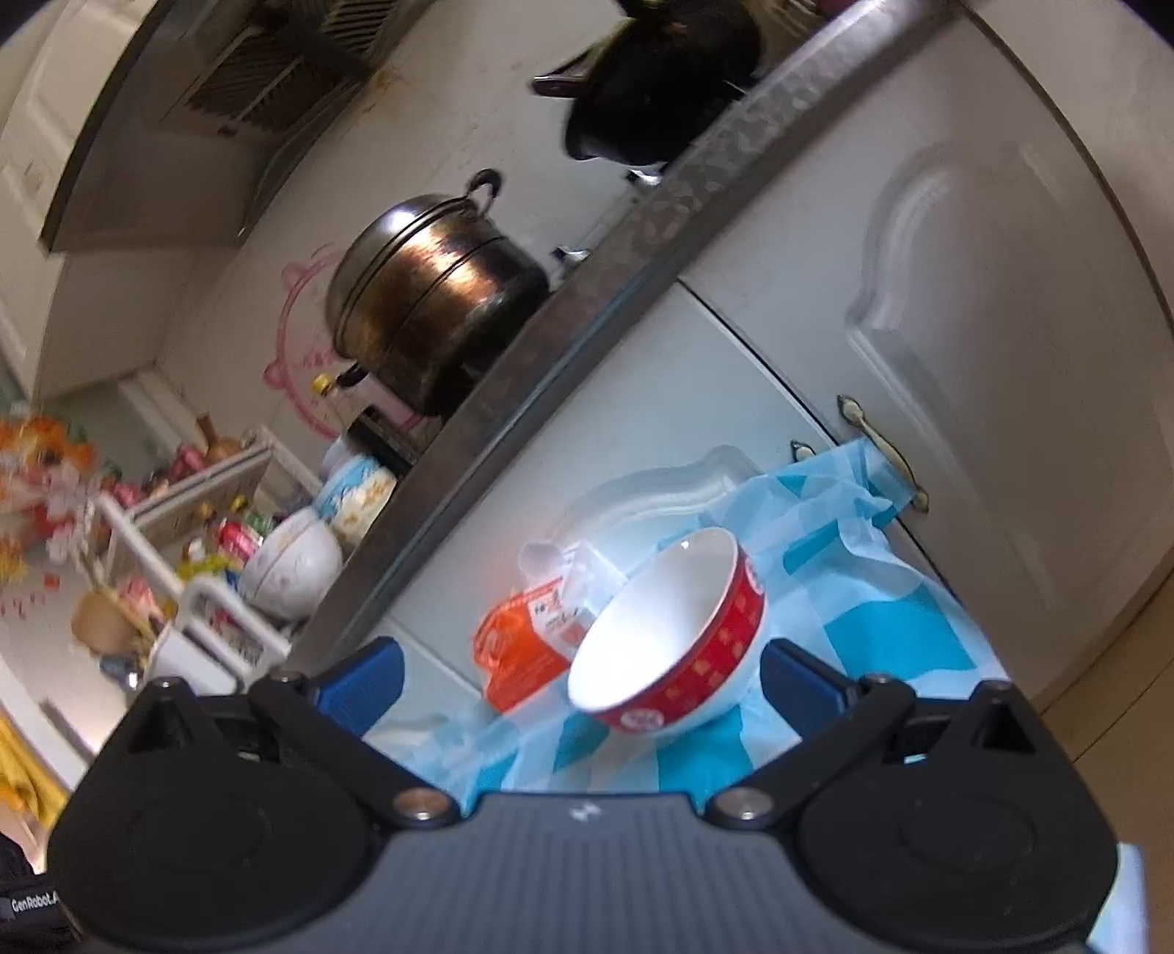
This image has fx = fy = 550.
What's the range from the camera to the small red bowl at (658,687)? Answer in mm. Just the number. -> 208
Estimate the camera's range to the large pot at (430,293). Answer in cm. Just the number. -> 53.3
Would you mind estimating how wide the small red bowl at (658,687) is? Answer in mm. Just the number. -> 92
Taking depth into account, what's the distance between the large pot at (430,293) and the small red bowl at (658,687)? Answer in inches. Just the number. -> 19.1
